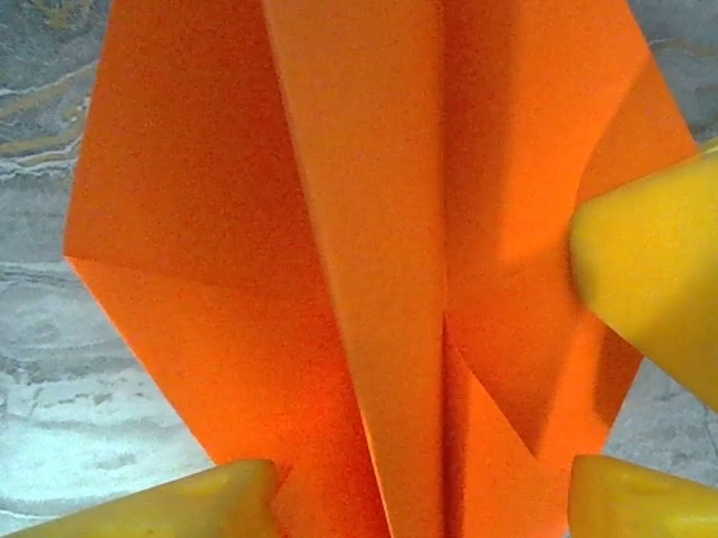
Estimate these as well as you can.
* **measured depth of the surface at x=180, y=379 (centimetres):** 10.4
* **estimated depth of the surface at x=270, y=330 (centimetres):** 10.2
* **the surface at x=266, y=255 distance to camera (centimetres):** 10.1
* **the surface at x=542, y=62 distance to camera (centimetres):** 9.3
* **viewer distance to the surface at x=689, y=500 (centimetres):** 7.1
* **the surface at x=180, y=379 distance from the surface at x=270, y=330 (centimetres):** 1.7
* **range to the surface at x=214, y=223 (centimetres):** 10.0
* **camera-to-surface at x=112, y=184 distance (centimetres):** 10.0
